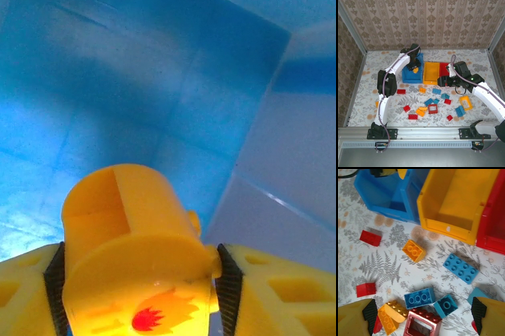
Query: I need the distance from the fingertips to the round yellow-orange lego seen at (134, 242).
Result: ~0.024 metres
